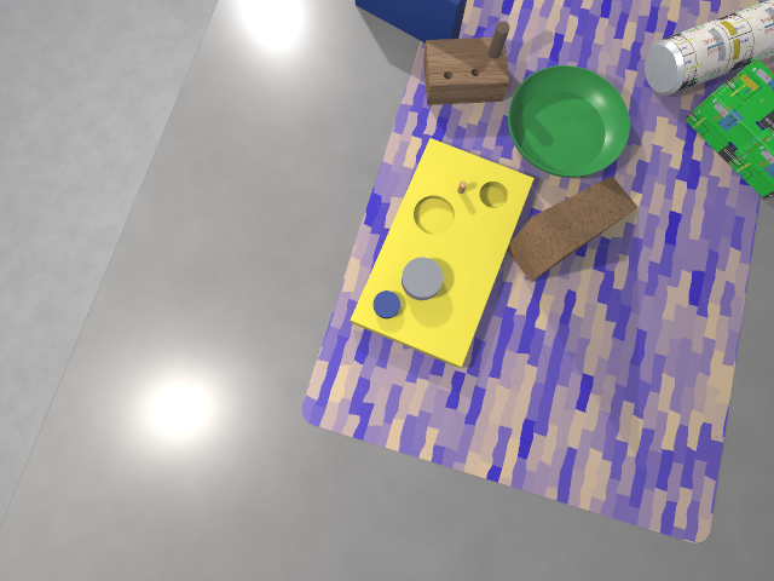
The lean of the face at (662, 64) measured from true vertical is 0 degrees.
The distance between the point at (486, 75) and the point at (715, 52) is 0.215 m.
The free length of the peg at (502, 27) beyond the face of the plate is 0.035 m.
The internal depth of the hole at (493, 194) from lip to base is 0.012 m.
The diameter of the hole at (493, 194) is 0.027 m.
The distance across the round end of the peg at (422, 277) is 0.037 m.
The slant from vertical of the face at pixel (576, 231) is 57 degrees.
